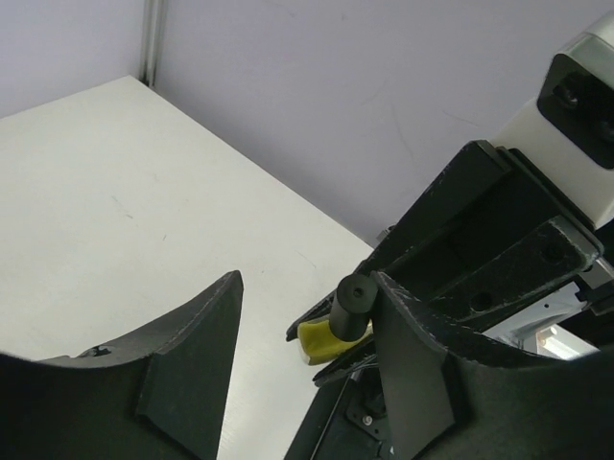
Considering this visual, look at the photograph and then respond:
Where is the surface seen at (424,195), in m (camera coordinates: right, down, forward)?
(0.055, -0.020, 0.179)

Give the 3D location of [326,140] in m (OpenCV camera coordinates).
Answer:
(0.035, -0.197, 0.776)

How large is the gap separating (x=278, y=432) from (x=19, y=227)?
0.472 m

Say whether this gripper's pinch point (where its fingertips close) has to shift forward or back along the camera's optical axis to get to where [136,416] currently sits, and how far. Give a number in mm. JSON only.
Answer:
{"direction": "back", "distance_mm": 89}

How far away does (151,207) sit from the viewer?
0.651 meters

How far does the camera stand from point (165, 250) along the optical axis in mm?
612

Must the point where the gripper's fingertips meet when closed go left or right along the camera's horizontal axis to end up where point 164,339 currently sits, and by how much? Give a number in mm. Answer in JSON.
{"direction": "left", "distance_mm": 30}

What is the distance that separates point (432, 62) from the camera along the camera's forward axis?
1.996 ft

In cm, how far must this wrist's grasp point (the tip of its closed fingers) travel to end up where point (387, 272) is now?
4.7

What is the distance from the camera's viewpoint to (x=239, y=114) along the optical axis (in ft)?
2.742

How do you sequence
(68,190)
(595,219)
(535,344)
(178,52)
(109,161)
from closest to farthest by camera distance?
(595,219)
(68,190)
(109,161)
(535,344)
(178,52)

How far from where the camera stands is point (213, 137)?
823 millimetres

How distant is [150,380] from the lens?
65mm

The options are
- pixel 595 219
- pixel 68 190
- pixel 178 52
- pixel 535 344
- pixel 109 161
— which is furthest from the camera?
pixel 178 52

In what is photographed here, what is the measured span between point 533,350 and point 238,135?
78.2 cm

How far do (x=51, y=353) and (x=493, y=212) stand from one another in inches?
20.68

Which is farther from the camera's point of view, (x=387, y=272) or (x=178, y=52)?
(x=178, y=52)

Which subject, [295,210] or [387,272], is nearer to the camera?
[387,272]

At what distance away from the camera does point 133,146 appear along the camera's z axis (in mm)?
719

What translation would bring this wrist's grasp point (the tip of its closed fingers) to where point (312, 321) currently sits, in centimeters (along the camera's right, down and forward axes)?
(0.3, 2.2, 2.2)

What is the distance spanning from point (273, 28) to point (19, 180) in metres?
0.502

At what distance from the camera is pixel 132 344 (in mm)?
79

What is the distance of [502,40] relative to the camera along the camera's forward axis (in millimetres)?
551

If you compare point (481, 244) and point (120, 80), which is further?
point (120, 80)

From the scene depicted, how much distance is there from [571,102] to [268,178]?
0.696 meters

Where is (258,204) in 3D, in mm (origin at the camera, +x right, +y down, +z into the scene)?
(-102, -63, 757)

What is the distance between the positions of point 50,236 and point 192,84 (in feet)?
1.542
